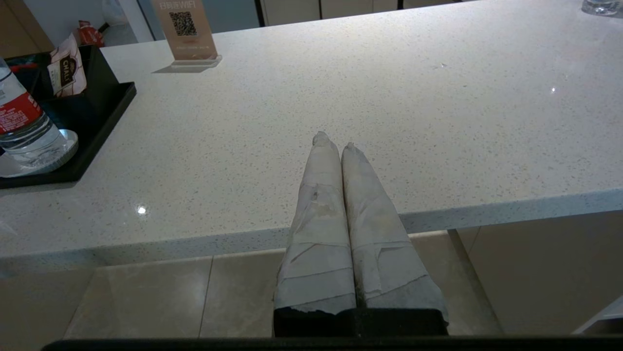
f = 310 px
Question: Can you measure the spot at pixel [196, 188] to the spot at pixel [461, 305]?
[a] 2.056 m
[b] 1.098 m
[c] 0.586 m
[d] 3.850 m
Answer: [b] 1.098 m

Question: Compare the spot at pixel [46, 316] with the spot at pixel [196, 188]: which one is closer to the camera?
[a] the spot at pixel [196, 188]
[b] the spot at pixel [46, 316]
Answer: [a] the spot at pixel [196, 188]

Question: From the camera, how far is the spot at pixel [196, 306]?
[a] 1.213 m
[b] 2.416 m
Answer: [a] 1.213 m

Question: Say which is nearer to the lens: the spot at pixel [60, 140] or the spot at pixel [461, 305].
[a] the spot at pixel [60, 140]
[b] the spot at pixel [461, 305]
Answer: [a] the spot at pixel [60, 140]

Question: Checking: how far is the spot at pixel [449, 249] from my camera right now?
[a] 2.070 m
[b] 1.275 m
Answer: [b] 1.275 m

Question: What's the distance to the spot at pixel [192, 158] from the camera position?
[a] 0.214 m
[b] 0.105 m
[c] 0.438 m
Answer: [c] 0.438 m

